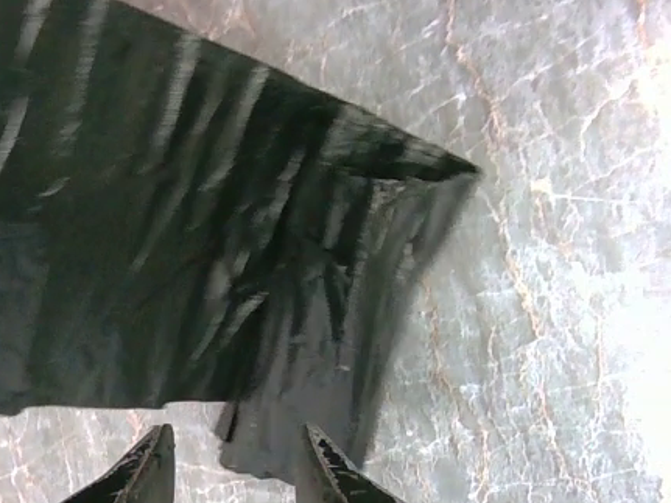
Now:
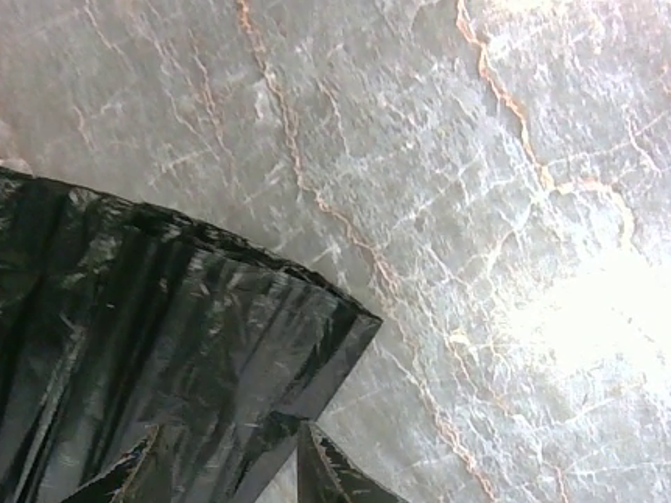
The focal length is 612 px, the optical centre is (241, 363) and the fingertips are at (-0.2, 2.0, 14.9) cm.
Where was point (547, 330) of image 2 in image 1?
[619, 190]
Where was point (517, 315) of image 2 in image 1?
[597, 173]
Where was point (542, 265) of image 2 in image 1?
[628, 133]
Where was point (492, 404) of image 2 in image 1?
[557, 249]
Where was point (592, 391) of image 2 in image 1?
[645, 250]
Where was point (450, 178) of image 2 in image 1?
[570, 48]
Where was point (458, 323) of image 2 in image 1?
[546, 173]
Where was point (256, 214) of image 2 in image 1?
[406, 59]
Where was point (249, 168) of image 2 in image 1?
[411, 22]
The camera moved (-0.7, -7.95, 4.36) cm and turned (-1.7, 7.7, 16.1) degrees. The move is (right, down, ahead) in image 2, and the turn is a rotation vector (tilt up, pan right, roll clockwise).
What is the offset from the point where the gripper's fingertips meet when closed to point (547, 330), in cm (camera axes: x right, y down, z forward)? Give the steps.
Match in image 1: (619, 190)
Lens distortion: small
With the camera's turn undone = (619, 190) rotated by (1.7, -7.7, -16.1) degrees = (458, 100)
Disparity in y = 100 - 330 = -230 px
Pixels from centre = 100 - 363 = -263 px
Depth = (focal length × move down - pixels from centre × move ahead) / disparity = (612 × (-7.95) - (-263) × 4.36) / (-230) = (-4865.4 - (-1146.68)) / (-230) = -3718.72 / (-230) = 16.2 cm
Right of the camera = (x - centre x) × depth / focal length = (547 - 241) × 16.2 / 612 = 8.1 cm
Down from the camera = (y - centre y) × depth / focal length = (330 - 363) × 16.2 / 612 = -0.9 cm
From the fingertips = (right, down, depth) - fingertips = (8.1, -0.9, 16.2) - (-0.2, 2.0, 14.9) = (8.3, -2.9, 1.3) cm
Between the fingers? no
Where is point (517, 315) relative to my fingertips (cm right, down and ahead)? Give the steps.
Match in image 1: (597, 173)
Lens distortion: small
With the camera's turn undone = (597, 173) rotated by (1.7, -7.7, -16.1) degrees = (435, 89)
Disparity in y = 89 - 315 = -226 px
Pixels from centre = 89 - 363 = -274 px
Depth = (focal length × move down - pixels from centre × move ahead) / disparity = (612 × (-7.95) - (-274) × 4.36) / (-226) = (-4865.4 - (-1194.64)) / (-226) = -3670.76 / (-226) = 16.2 cm
Right of the camera = (x - centre x) × depth / focal length = (517 - 241) × 16.2 / 612 = 7.3 cm
Down from the camera = (y - centre y) × depth / focal length = (315 - 363) × 16.2 / 612 = -1.3 cm
From the fingertips = (right, down, depth) - fingertips = (7.3, -1.3, 16.2) - (-0.2, 2.0, 14.9) = (7.5, -3.3, 1.3) cm
Between the fingers? no
